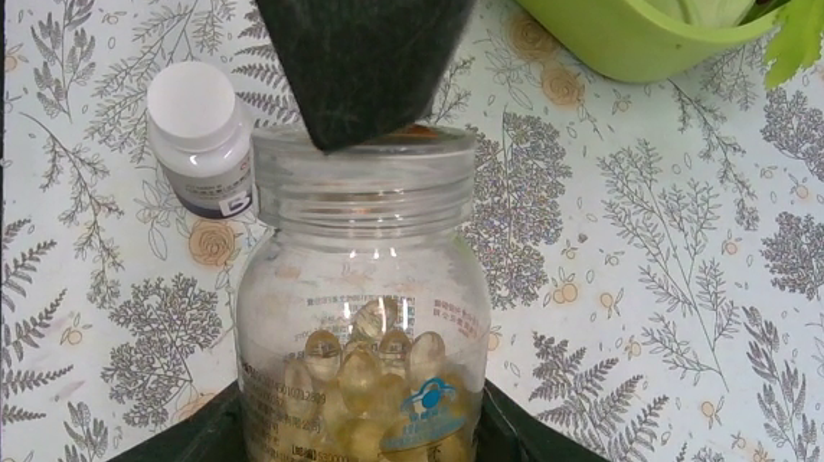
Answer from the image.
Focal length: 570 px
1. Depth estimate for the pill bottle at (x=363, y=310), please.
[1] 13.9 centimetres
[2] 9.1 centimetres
2
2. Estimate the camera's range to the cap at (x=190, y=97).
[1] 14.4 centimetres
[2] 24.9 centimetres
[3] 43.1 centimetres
2
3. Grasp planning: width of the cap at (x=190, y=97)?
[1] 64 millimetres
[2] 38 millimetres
2
